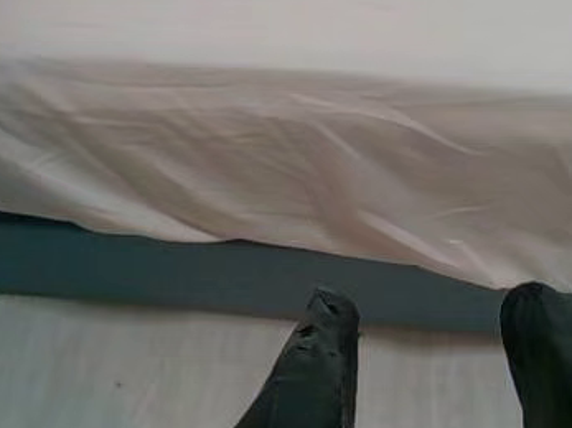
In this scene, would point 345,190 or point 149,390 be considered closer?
point 345,190

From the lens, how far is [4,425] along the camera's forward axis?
32.11 inches

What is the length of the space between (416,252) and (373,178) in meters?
0.097

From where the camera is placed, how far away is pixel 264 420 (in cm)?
7.3

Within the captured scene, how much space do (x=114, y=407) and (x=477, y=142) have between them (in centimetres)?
53.2

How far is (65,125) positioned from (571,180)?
0.413 m

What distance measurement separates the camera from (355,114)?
20.51 inches

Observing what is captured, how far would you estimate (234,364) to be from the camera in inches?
31.94

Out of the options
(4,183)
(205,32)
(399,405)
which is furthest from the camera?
(399,405)

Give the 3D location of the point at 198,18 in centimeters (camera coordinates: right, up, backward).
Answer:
(-6.7, 15.2, -54.6)

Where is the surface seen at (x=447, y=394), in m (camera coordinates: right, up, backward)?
(0.186, -0.210, -0.755)

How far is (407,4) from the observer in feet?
1.756

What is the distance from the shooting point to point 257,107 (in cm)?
53.2

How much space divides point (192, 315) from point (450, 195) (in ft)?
1.377

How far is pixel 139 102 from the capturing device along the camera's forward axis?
1.796 ft

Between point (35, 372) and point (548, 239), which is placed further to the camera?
point (35, 372)

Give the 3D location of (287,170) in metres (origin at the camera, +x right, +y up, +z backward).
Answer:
(0.002, 0.036, -0.573)

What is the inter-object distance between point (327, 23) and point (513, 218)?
0.229m

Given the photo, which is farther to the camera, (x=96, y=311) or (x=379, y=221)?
(x=96, y=311)

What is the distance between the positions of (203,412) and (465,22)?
0.517 m

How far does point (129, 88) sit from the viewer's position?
543 mm

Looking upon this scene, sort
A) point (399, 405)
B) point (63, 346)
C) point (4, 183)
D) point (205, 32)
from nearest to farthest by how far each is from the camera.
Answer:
point (205, 32), point (4, 183), point (399, 405), point (63, 346)

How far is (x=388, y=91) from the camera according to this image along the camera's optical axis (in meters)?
0.508
